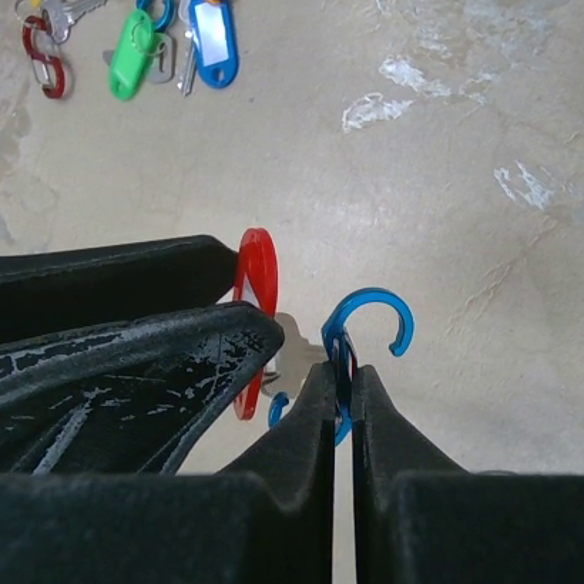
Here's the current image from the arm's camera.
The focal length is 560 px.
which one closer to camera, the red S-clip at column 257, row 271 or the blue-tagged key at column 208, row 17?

the red S-clip

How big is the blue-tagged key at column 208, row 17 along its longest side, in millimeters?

40 millimeters

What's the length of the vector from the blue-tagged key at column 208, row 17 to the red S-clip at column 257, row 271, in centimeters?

21.4 centimeters

